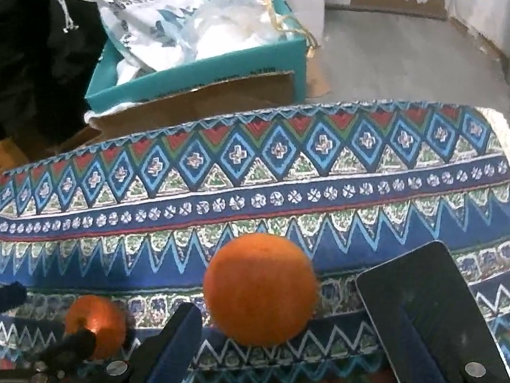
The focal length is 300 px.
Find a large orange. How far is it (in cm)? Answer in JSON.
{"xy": [261, 289], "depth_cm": 15.2}
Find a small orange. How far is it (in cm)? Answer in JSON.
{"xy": [96, 326], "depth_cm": 15.3}
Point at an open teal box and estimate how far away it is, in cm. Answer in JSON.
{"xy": [195, 72], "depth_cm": 36.9}
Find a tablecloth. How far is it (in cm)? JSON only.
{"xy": [263, 189], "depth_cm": 23.3}
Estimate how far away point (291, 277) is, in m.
0.15
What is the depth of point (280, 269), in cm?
15.6
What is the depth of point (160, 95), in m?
0.38
